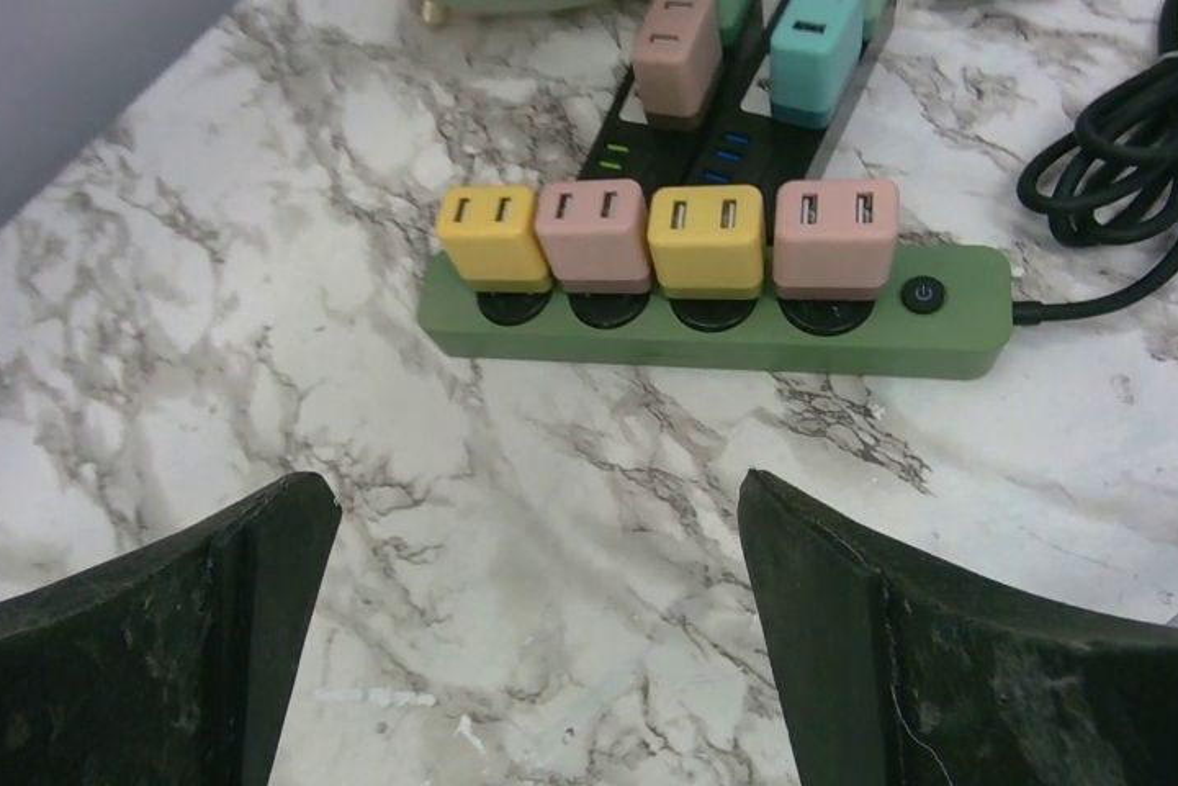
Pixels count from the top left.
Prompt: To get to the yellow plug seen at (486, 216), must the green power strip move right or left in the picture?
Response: Left.

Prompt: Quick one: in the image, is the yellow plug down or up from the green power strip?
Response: Up.

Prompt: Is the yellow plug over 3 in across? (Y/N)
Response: N.

